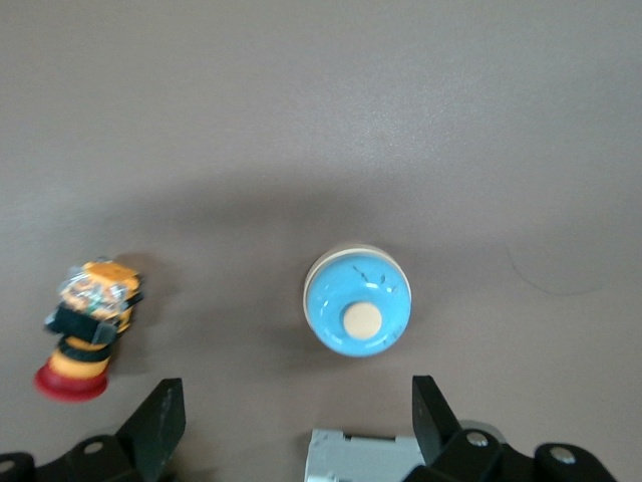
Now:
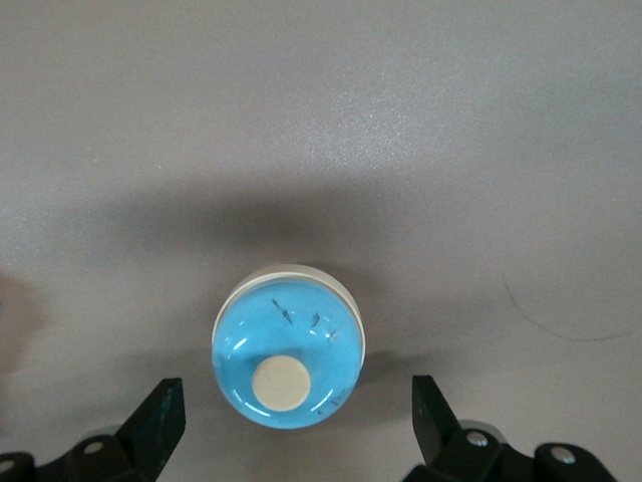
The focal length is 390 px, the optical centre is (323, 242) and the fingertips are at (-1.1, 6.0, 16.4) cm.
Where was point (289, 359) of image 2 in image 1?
[368, 304]
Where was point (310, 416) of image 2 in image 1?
[380, 344]
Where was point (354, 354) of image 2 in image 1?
[406, 303]
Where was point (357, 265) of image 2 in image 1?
[400, 241]
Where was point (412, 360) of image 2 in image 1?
[442, 310]
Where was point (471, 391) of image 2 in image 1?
[484, 333]
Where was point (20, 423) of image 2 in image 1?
[160, 360]
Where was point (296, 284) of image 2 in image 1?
[365, 256]
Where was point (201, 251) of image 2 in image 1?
[293, 235]
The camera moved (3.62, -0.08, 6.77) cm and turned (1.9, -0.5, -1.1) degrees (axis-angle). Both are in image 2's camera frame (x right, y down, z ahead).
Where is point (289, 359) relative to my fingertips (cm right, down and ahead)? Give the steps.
Same point in image 1: (368, 304)
Lens distortion: small
With the camera's turn undone = (368, 304) rotated by (-1.9, 0.5, 1.1) degrees = (370, 318)
Shift in x = 370 − 289 = 81 px
Pixels from centre = 370 − 323 = 47 px
Depth = (focal length × move right − pixels from centre × move ahead) / shift = (390 × 3.62 − 47 × 6.77) / 81 = (1411.8 − 318.19) / 81 = 1093.61 / 81 = 13.5 cm
Right of the camera = (x − centre x) × depth / focal length = (289 − 323) × 13.5 / 390 = -1.2 cm
Down from the camera = (y − centre y) × depth / focal length = (359 − 242) × 13.5 / 390 = 4.0 cm
Offset = (right, down, depth) − fingertips = (-1.2, 4.0, 13.5) − (-1.1, 6.0, 16.4) = (-0.1, -2.0, -2.9) cm
Would closing now pinch that exact spot? no
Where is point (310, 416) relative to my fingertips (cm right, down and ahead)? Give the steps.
Same point in image 1: (380, 344)
Lens distortion: small
With the camera's turn undone = (380, 344) rotated by (-1.9, 0.5, 1.1) degrees = (382, 359)
Shift in x = 382 − 310 = 72 px
Pixels from centre = 382 − 323 = 59 px
Depth = (focal length × move right − pixels from centre × move ahead) / shift = (390 × 3.62 − 59 × 6.77) / 72 = (1411.8 − 399.43) / 72 = 1012.37 / 72 = 14.1 cm
Right of the camera = (x − centre x) × depth / focal length = (310 − 323) × 14.1 / 390 = -0.5 cm
Down from the camera = (y − centre y) × depth / focal length = (416 − 242) × 14.1 / 390 = 6.3 cm
Offset = (right, down, depth) − fingertips = (-0.5, 6.3, 14.1) − (-1.1, 6.0, 16.4) = (0.6, 0.3, -2.3) cm
Would closing now pinch that exact spot? yes
